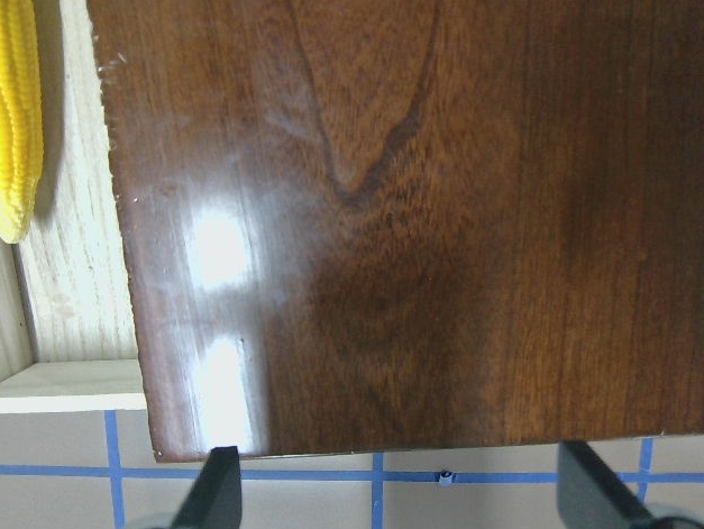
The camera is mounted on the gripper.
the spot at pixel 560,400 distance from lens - 8.4 in
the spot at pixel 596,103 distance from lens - 7.4 in
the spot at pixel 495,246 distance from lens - 7.9 in
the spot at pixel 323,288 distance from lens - 8.1 in
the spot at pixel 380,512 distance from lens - 19.9 in
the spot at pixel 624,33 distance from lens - 7.2 in
